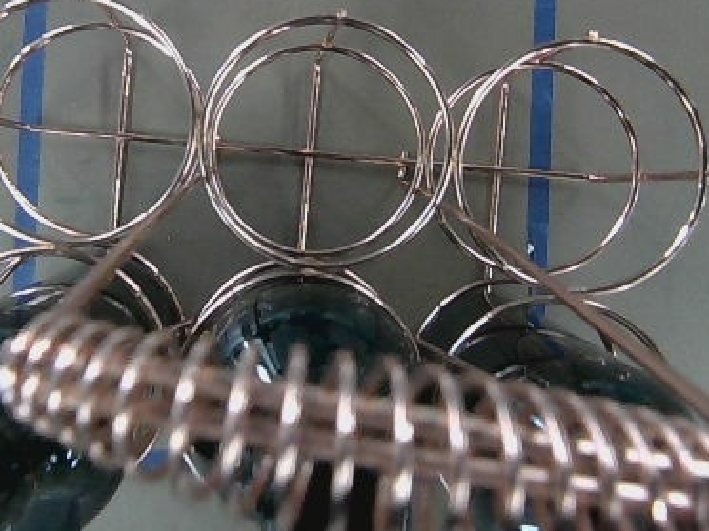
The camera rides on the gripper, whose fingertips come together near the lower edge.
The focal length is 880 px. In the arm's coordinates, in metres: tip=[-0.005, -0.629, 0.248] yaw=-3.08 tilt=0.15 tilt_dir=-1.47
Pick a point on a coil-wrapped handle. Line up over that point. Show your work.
Coil-wrapped handle: at (429, 461)
Where the gripper would land: (310, 338)
Gap right in the picture ≈ 0.005 m
Gap up in the picture ≈ 0.026 m (as if seen from straight overhead; perspective puts the point's pixel below the landing spot)
Picture right, in the arm's axes = (cos(yaw), sin(yaw)) = (cos(-3.08), sin(-3.08)) = (-0.998, -0.062)
Picture up, in the arm's axes = (-sin(yaw), cos(yaw)) = (0.062, -0.998)
Move = gap right * picture right + gap up * picture up = 0.005 * (-0.998, -0.062) + 0.026 * (0.062, -0.998) = (-0.003, -0.026) m
Target = tip + move = (-0.005, -0.629) + (-0.003, -0.026) = (-0.008, -0.655) m
Distance to move = sqrt((-0.003)^2 + (-0.026)^2) = 0.026 m
Lined up before moving (within 0.02 m)? 0.026 >= 0.02, so no
